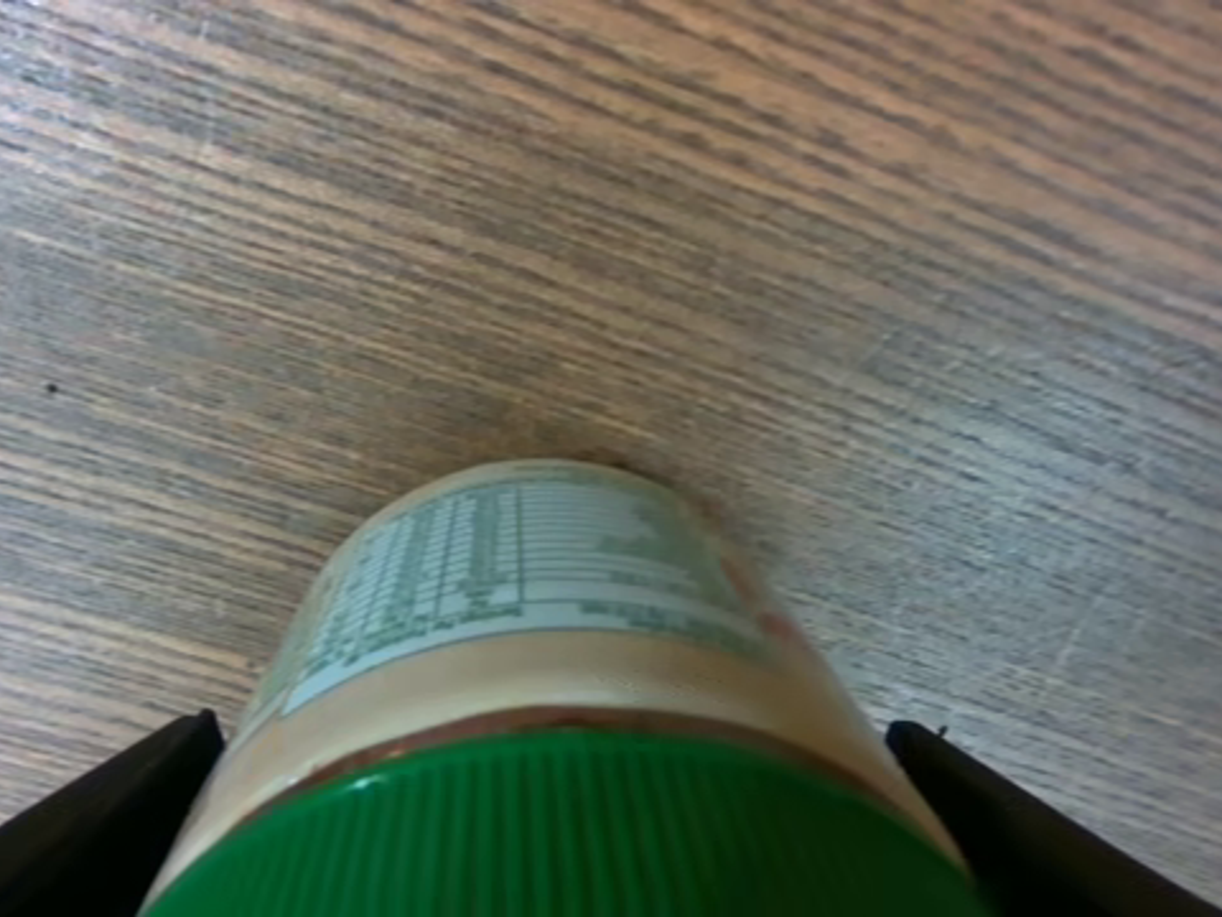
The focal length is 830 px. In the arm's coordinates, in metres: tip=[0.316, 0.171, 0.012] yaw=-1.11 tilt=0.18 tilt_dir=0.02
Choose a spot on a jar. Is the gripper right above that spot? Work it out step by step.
Jar: pixel (535, 587)
Where the gripper would land: (537, 658)
Error right in the picture ≈ -0.002 m
Error up in the picture ≈ 0.027 m
Picture right, in the arm's axes = (cos(yaw), sin(yaw)) = (cos(-1.11), sin(-1.11)) = (0.445, -0.896)
Picture up, in the arm's axes = (-sin(yaw), cos(yaw)) = (0.896, 0.445)
Move = error right · picture right + error up · picture up = -0.002 · (0.445, -0.896) + 0.027 · (0.896, 0.445) = (0.023, 0.014) m
New position = tip + move = (0.316, 0.171) + (0.023, 0.014) = (0.339, 0.185) m
Distance to move = √(0.023² + 0.014²) = 0.027 m
Lined up (within 0.02 m)? 0.027 ≥ 0.02, so no
